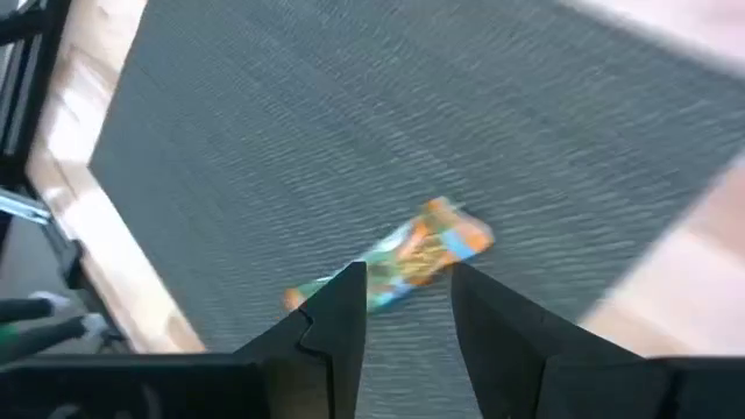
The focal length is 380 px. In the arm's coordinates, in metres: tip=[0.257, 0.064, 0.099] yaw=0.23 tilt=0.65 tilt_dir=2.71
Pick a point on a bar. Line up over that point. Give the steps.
Bar: pixel (401, 262)
Where the gripper would land: (502, 251)
Offset right in the picture ≈ -0.053 m
Offset up in the picture ≈ -0.008 m
Picture right, in the arm's axes = (cos(yaw), sin(yaw)) = (cos(0.23), sin(0.23)) = (0.974, 0.228)
Picture up, in the arm's axes = (-sin(yaw), cos(yaw)) = (-0.228, 0.974)
Move = offset right · picture right + offset up · picture up = -0.053 · (0.974, 0.228) + (-0.008) · (-0.228, 0.974) = (-0.050, -0.020) m
New position = tip + move = (0.257, 0.064) + (-0.050, -0.020) = (0.207, 0.044) m
Length of the move = √((-0.050)² + (-0.020)²) = 0.054 m
Lined up already (within 0.02 m)? 0.054 ≥ 0.02, so no
